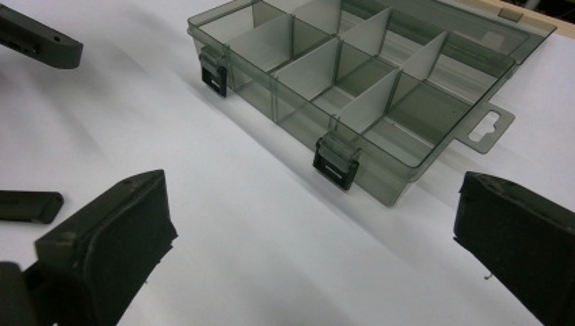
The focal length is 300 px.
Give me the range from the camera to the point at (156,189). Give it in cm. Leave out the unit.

7.7

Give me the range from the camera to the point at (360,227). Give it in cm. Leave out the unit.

16.4

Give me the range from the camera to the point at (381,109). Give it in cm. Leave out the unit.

20.5

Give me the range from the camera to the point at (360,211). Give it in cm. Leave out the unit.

17.0

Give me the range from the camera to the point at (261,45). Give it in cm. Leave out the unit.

22.6

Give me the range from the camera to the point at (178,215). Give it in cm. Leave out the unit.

16.7

